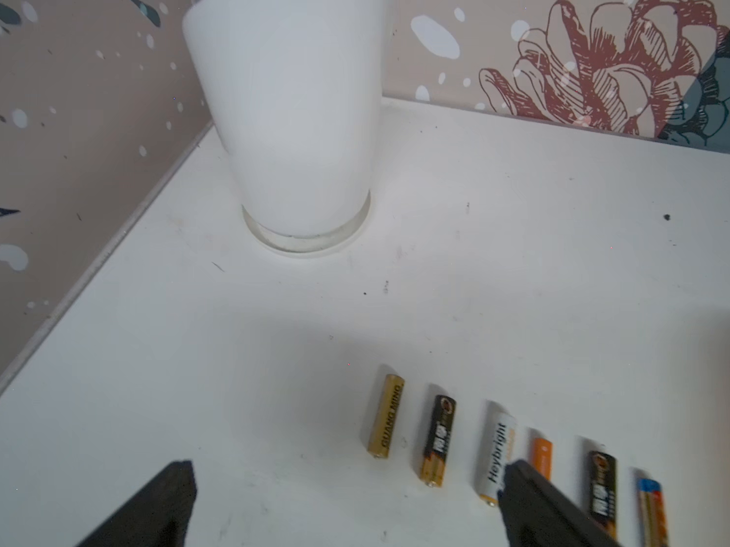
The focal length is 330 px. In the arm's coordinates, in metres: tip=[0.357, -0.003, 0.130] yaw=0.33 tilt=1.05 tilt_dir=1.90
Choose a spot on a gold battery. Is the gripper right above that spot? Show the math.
Gold battery: pixel (385, 416)
Spot straight below the gripper: (348, 498)
Offset right in the picture ≈ 0.023 m
Offset up in the picture ≈ 0.042 m
Picture right, in the arm's axes = (cos(yaw), sin(yaw)) = (cos(0.33), sin(0.33)) = (0.946, 0.324)
Picture up, in the arm's axes = (-sin(yaw), cos(yaw)) = (-0.324, 0.946)
Move = offset right × picture right + offset up × picture up = 0.023 × (0.946, 0.324) + 0.042 × (-0.324, 0.946) = (0.008, 0.047) m
New position = tip + move = (0.357, -0.003) + (0.008, 0.047) = (0.365, 0.044) m
Distance to move = √(0.008² + 0.047²) = 0.048 m
Lined up (within 0.02 m)? 0.048 ≥ 0.02, so no
